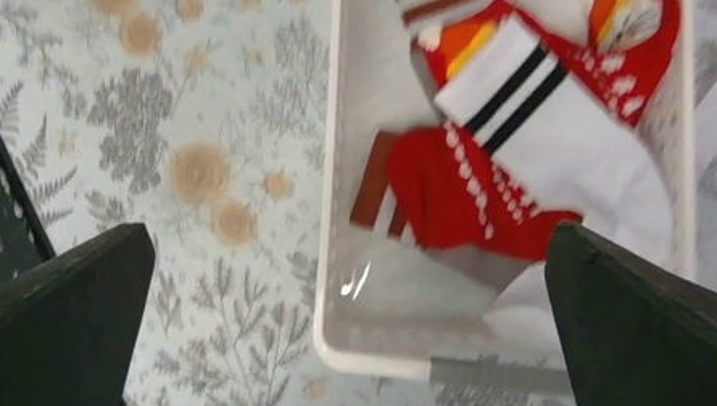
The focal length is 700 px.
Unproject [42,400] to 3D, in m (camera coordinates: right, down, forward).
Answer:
(-0.044, 0.028, 0.099)

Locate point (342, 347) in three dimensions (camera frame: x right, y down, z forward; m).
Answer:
(-0.009, 0.078, 0.390)

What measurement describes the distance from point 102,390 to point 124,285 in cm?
2.0

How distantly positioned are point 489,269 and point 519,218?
1.57 inches

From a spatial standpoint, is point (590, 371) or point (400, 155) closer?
point (590, 371)

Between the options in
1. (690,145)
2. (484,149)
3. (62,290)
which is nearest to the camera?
(62,290)

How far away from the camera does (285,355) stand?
0.464 metres

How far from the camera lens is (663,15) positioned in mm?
402

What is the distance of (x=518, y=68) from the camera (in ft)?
1.413

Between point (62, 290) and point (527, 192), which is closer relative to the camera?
point (62, 290)

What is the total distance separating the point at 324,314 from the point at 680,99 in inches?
9.25

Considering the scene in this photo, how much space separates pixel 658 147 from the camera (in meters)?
0.421

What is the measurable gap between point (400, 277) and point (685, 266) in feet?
0.559

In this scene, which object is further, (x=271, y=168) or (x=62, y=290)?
(x=271, y=168)

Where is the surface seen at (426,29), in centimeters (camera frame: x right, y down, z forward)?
(4.3, -11.2, 44.3)

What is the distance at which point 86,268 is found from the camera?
11.3 centimetres

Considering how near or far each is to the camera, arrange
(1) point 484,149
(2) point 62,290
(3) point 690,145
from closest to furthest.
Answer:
1. (2) point 62,290
2. (3) point 690,145
3. (1) point 484,149

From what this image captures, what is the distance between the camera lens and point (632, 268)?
0.363 feet

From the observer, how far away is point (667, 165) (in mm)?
408

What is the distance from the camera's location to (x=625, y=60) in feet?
1.358

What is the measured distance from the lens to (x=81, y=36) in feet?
1.550

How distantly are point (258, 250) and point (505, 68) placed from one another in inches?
7.82

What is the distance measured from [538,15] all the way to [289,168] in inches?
7.91
